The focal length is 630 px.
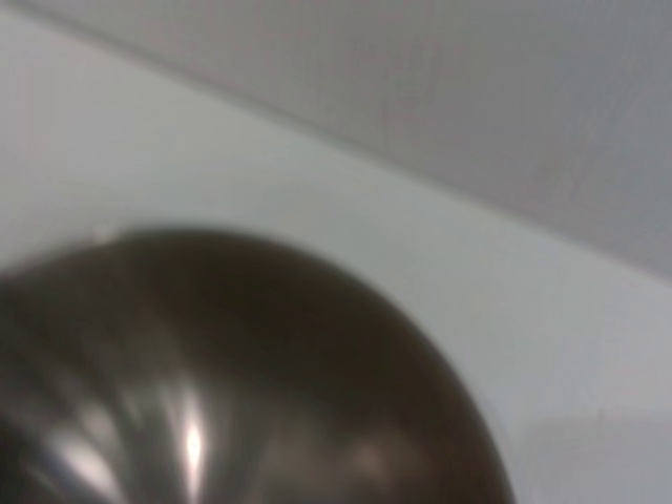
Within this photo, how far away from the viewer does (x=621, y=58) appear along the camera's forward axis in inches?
11.03

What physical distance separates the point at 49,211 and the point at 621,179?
30.6 centimetres

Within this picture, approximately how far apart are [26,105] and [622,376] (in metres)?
0.380

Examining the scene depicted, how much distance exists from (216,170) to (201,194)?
20mm

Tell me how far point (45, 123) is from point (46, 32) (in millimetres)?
84

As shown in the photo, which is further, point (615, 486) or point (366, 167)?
point (366, 167)

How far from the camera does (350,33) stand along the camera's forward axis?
338mm

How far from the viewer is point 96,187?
36.6 centimetres

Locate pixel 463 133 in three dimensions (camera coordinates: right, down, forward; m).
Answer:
(0.068, -0.067, 0.359)

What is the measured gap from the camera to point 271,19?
354 millimetres

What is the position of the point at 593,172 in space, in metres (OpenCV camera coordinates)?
(0.131, -0.042, 0.335)

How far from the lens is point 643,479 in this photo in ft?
1.036

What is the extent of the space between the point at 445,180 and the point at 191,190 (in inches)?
6.07

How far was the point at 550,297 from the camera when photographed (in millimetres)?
367

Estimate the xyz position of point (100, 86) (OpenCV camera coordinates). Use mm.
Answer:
(-154, -106, 407)

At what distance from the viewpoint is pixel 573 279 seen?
0.374 meters

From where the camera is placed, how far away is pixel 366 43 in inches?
13.36

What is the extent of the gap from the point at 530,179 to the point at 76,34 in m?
0.312

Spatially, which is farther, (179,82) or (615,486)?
(179,82)

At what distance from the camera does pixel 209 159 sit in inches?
15.15
